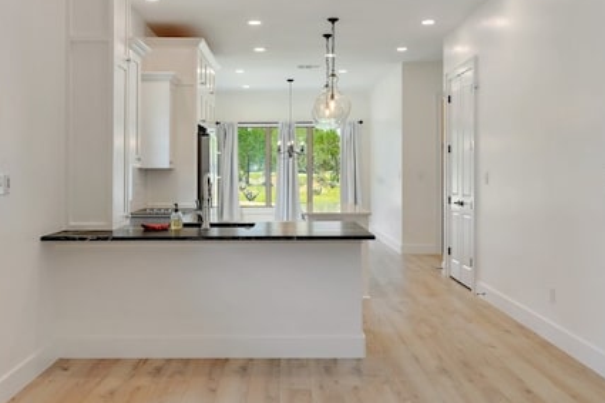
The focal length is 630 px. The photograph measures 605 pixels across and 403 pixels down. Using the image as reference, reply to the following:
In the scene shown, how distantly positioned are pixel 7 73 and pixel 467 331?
3739 millimetres

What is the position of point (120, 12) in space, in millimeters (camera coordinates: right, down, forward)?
(-1285, -1334, 4321)

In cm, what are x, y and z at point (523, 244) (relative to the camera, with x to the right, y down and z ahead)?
(178, 34, 515)

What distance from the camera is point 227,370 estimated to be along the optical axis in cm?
395

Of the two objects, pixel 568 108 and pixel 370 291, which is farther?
pixel 370 291

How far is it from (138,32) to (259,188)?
6152mm

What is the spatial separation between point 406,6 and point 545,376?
3.67 meters

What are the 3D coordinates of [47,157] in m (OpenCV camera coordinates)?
(-1.60, -0.28, 3.88)

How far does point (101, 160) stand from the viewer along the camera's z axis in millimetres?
4174

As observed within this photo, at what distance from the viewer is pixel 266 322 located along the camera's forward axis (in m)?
4.22

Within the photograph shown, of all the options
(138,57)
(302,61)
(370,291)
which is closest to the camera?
(138,57)

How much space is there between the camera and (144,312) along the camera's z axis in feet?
13.7

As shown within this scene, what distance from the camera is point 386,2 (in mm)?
5877

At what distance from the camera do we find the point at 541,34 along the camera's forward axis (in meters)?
4.73

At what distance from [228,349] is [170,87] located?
3.04m

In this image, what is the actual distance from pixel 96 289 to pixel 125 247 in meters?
0.36

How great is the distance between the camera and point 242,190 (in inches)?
477

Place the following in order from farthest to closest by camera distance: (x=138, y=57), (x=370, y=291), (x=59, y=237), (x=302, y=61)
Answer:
(x=302, y=61)
(x=370, y=291)
(x=138, y=57)
(x=59, y=237)

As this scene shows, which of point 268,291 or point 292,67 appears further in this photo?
point 292,67

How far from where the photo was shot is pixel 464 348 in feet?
14.8

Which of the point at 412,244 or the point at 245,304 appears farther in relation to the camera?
the point at 412,244

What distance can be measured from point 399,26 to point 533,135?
2.52 metres

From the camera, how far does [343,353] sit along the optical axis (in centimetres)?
421
